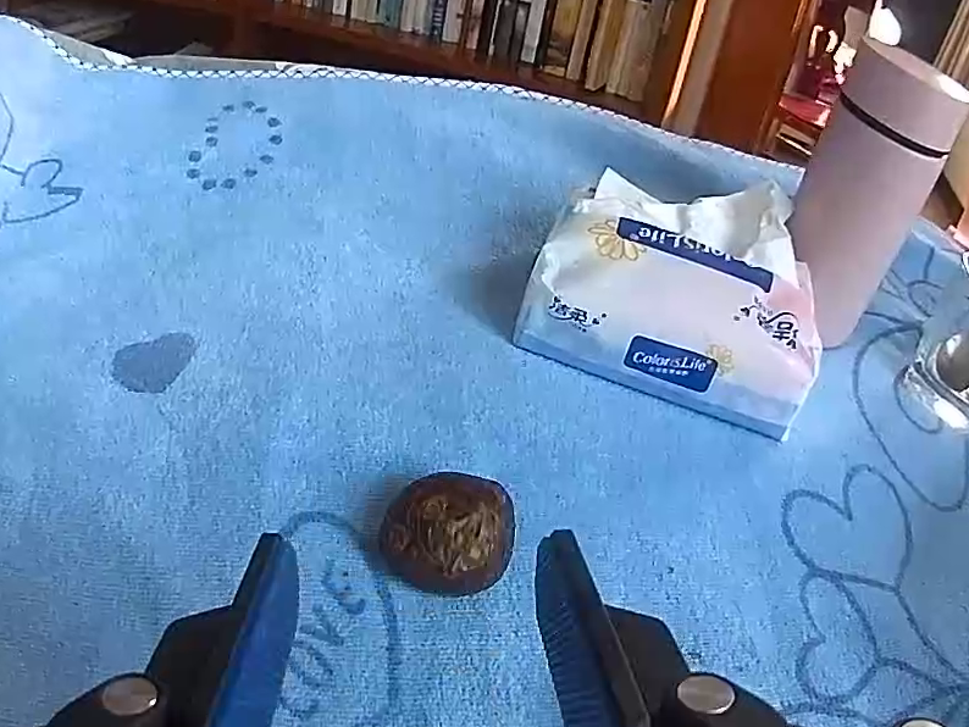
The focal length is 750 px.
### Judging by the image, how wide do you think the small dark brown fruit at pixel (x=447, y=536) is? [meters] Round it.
0.04 meters

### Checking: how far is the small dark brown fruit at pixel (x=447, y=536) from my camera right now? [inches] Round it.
9 inches

